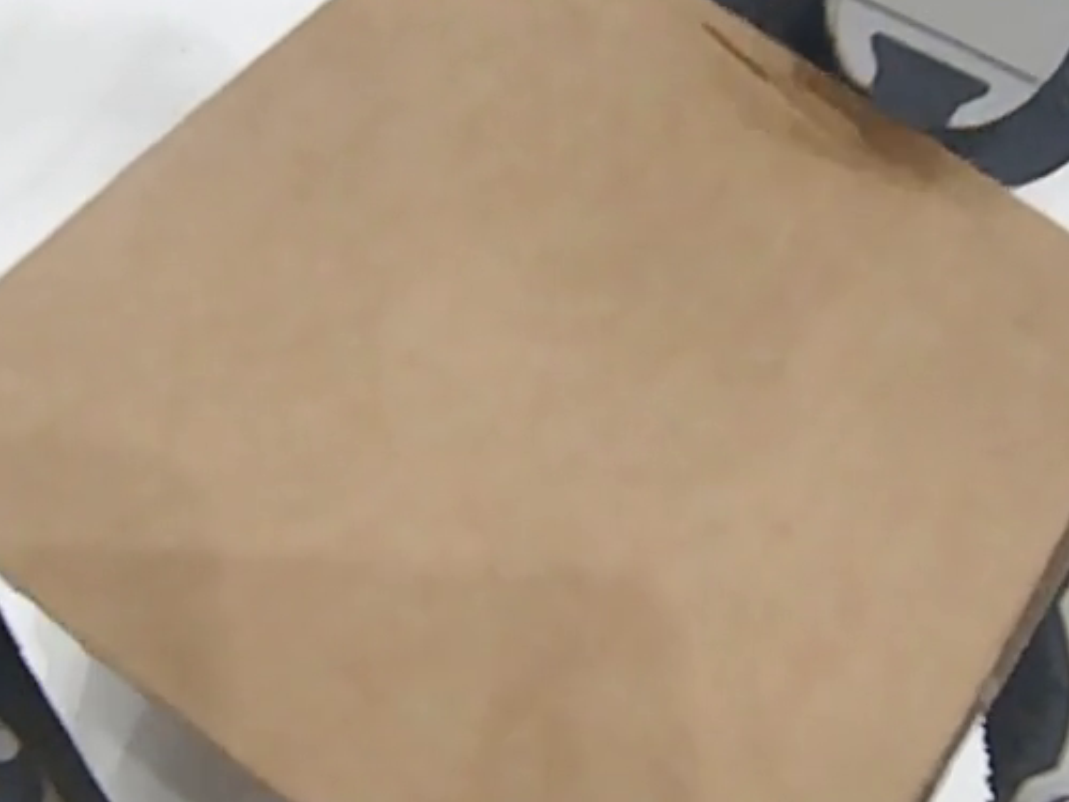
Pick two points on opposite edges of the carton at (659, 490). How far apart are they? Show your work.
Actual size ≈ 8.7 cm
Edges: (188, 116), (963, 731)
Size in pixels = √((963 - 188)² + (731 - 116)²) = 989 px
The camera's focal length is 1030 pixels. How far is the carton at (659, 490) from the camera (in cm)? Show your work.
Distance from the camera = focal length · actual size / size in pixels = 1030 · 8.7 / 989 = 9.1 cm
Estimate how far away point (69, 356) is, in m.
0.083
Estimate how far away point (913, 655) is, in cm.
9.0
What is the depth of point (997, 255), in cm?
10.4
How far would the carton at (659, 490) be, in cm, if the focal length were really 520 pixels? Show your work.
Distance from the camera = focal length · actual size / size in pixels = 520 · 8.7 / 989 = 4.6 cm
